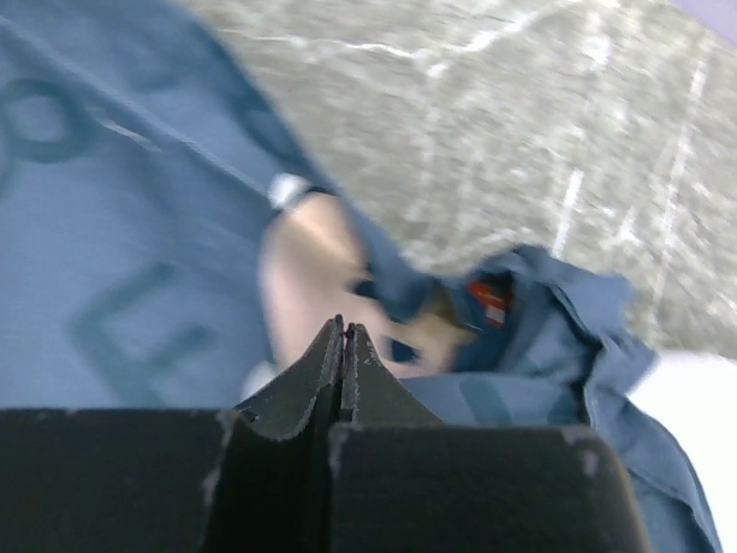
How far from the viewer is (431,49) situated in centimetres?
33.9

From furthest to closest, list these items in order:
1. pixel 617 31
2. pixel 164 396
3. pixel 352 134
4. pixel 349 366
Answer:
pixel 617 31, pixel 352 134, pixel 164 396, pixel 349 366

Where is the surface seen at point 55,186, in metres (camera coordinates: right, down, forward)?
(-0.182, -0.052, 0.271)

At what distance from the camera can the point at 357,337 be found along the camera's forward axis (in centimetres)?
12.9

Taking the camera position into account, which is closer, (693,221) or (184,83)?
(184,83)

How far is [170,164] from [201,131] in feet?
0.090

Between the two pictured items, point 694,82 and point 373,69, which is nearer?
point 373,69

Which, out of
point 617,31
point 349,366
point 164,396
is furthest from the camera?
point 617,31

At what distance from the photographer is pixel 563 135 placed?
37.1 centimetres

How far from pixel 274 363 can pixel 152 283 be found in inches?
3.48

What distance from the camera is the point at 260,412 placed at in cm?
7.8

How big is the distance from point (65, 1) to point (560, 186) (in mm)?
356

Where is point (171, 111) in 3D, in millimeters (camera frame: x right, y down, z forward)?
(-120, -100, 283)

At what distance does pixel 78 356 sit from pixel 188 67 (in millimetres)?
185

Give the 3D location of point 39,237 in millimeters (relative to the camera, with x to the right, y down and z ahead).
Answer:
(-189, -22, 267)

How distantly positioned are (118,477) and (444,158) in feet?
1.112

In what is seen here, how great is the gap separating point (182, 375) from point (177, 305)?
0.137ft

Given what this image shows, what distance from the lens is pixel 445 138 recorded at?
0.346 metres

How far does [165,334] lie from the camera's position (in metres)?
0.280

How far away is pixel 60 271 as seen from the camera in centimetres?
26.9

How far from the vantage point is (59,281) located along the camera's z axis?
268 millimetres

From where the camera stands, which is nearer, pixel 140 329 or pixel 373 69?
pixel 140 329

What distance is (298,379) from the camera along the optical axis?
0.096 metres
